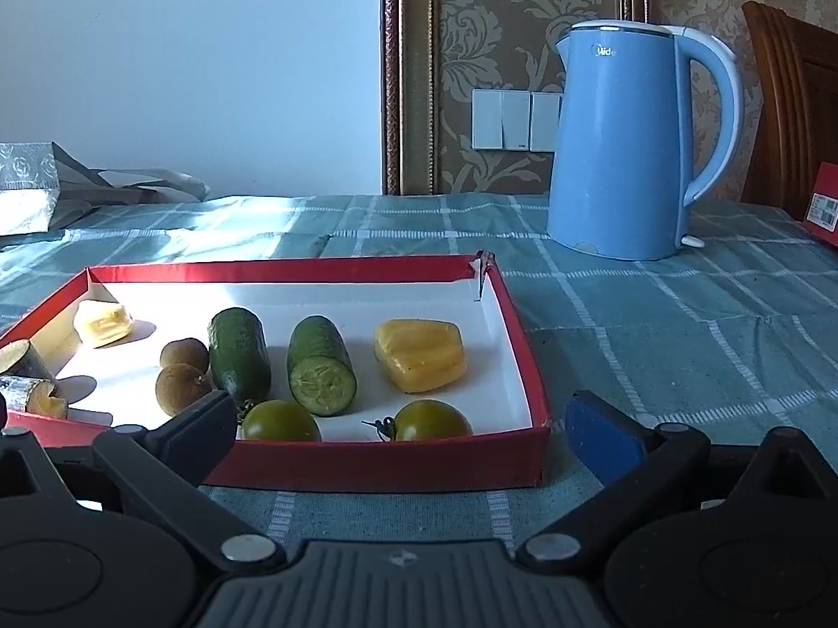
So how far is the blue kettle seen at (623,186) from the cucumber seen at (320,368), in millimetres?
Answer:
348 mm
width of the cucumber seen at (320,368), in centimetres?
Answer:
3.2 cm
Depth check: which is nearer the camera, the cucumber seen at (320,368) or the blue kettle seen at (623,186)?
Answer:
the cucumber
